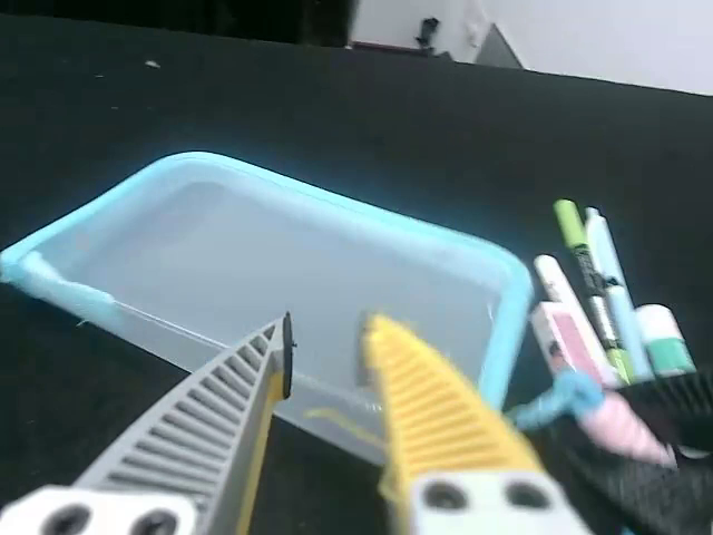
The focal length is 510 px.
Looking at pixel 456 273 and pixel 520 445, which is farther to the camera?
pixel 456 273

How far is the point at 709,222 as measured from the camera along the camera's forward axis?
0.404 metres

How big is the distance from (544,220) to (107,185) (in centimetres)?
30.1

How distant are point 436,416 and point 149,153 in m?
0.315

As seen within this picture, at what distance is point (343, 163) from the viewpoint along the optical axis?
1.236 feet

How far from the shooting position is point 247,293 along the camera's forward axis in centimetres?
28.6

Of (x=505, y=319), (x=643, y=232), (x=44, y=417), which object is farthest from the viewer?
(x=643, y=232)

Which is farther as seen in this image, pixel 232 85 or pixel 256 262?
pixel 232 85

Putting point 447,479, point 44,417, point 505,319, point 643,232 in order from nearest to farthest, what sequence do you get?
point 447,479
point 44,417
point 505,319
point 643,232

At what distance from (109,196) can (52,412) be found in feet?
0.454

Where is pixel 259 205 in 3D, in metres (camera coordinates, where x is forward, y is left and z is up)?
(0.334, 0.055, 0.036)

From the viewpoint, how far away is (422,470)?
0.081 metres

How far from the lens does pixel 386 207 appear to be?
0.350 meters

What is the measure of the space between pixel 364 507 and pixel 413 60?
420 millimetres

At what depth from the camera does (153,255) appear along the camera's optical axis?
0.294 metres

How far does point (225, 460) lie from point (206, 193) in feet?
0.887

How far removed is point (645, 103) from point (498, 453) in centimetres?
56.4

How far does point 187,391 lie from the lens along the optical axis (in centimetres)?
10.2

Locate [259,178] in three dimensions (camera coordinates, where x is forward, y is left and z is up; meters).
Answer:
(0.342, 0.057, 0.055)

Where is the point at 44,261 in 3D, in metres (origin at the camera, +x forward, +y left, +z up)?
(0.270, 0.159, 0.000)

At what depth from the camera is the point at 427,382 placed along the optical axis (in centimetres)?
10.3

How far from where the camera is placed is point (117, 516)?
0.070 m
